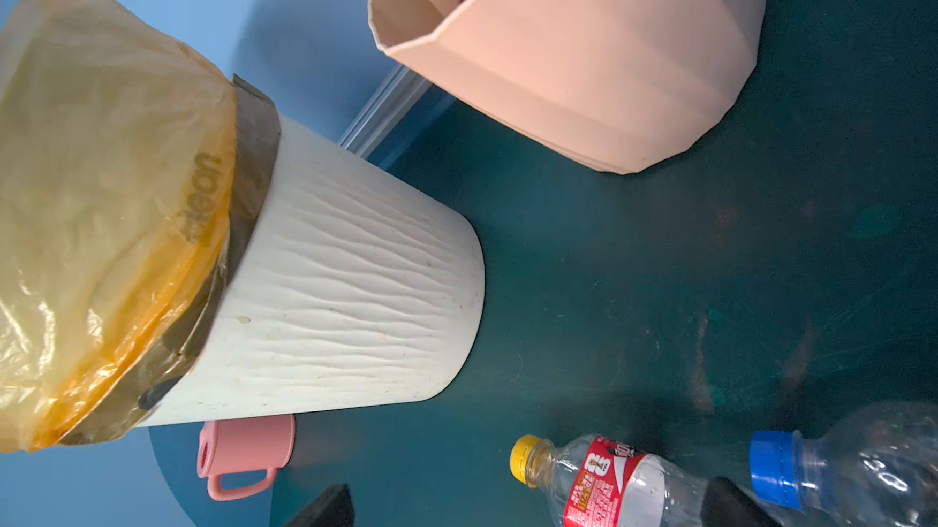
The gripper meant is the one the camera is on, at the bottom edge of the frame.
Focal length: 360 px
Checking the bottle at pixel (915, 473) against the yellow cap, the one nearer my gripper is the bottle.
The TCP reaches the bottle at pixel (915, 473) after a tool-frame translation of 13.9 cm to the right, 2.1 cm down and 2.2 cm forward.
